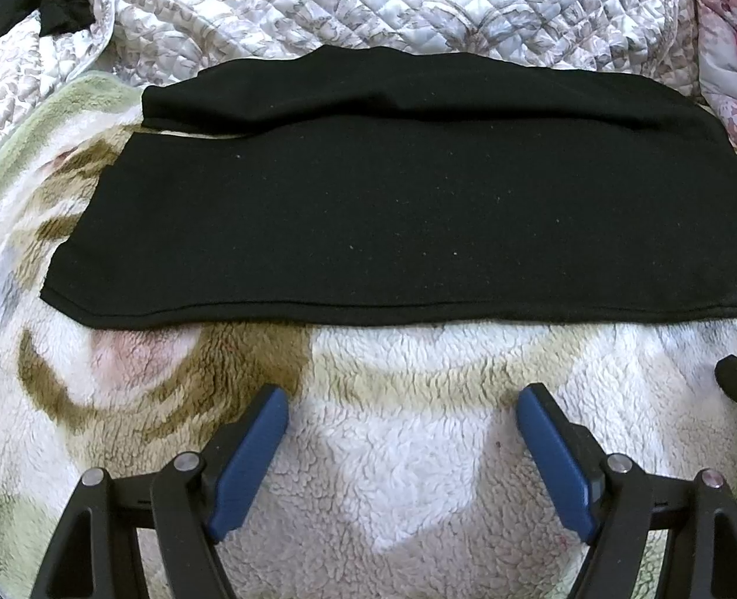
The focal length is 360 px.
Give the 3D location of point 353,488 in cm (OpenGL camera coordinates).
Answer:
(-0.5, -5.7, -9.9)

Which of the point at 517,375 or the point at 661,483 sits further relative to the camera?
the point at 517,375

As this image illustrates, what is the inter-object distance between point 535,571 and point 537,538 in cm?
1.2

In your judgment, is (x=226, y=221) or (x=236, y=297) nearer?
(x=236, y=297)

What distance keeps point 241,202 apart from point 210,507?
152 mm

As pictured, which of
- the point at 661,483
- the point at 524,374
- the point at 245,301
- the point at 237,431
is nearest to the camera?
the point at 661,483

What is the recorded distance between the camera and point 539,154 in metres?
0.189

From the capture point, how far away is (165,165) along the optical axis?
0.676 ft

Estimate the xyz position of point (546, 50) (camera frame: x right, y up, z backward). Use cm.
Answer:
(21.8, 31.6, -33.3)

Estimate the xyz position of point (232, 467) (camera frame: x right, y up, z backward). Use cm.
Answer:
(-3.3, -4.0, -7.5)

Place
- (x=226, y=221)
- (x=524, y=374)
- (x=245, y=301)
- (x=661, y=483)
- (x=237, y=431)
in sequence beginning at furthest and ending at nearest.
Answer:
(x=226, y=221), (x=245, y=301), (x=524, y=374), (x=237, y=431), (x=661, y=483)

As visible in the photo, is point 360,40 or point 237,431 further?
point 360,40

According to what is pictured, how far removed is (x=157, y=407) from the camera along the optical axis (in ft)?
0.391

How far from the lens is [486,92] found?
21.7cm

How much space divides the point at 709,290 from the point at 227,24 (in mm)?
504

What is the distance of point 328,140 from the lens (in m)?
0.208

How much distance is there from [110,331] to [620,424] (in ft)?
0.737

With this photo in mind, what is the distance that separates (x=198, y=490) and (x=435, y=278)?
11.0 cm

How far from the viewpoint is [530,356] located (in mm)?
120

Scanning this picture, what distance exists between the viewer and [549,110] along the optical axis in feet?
0.713

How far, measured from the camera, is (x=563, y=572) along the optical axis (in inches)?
2.99

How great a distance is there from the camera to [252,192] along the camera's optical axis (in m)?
0.182
